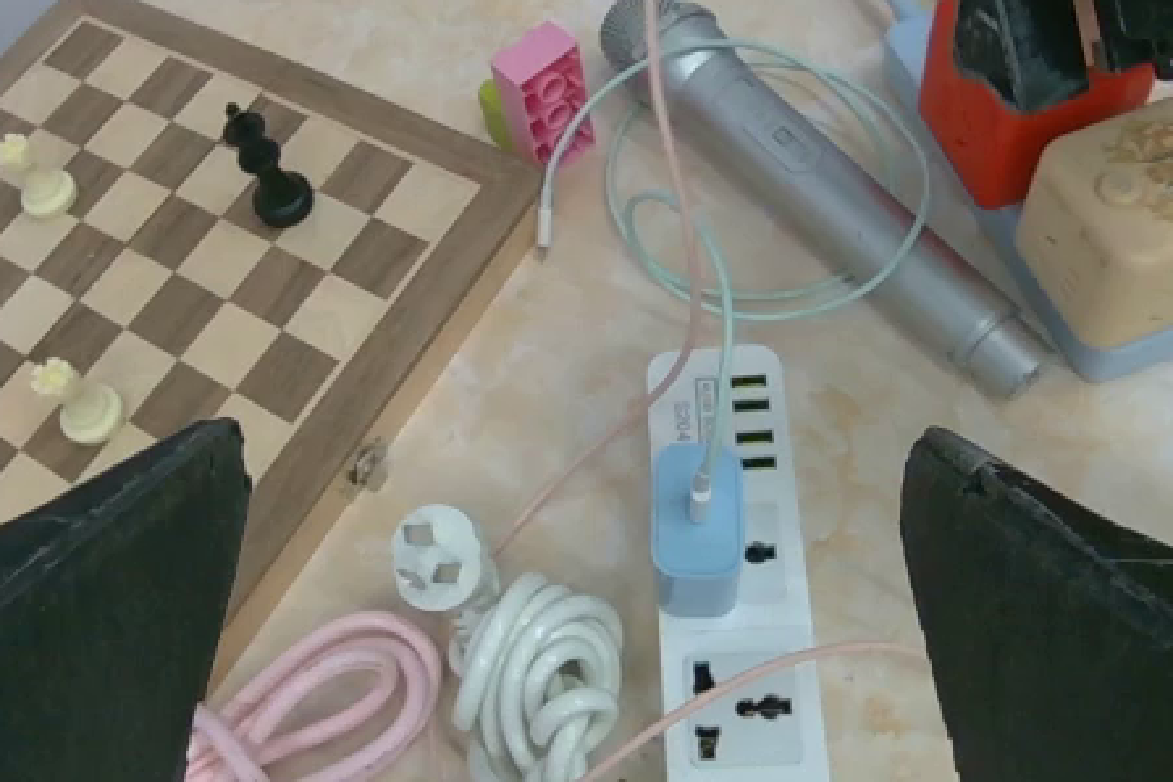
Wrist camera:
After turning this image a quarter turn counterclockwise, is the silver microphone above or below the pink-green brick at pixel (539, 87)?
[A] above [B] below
[A] above
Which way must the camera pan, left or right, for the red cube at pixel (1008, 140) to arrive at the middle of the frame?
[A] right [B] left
[A] right
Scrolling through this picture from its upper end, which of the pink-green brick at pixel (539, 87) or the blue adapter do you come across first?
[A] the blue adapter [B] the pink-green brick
[B] the pink-green brick
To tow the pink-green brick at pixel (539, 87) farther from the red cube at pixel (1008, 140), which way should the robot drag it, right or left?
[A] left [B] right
[A] left
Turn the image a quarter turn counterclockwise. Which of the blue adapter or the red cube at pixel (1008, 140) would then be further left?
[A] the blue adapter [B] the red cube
[B] the red cube
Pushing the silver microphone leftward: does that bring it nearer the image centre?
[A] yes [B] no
[A] yes
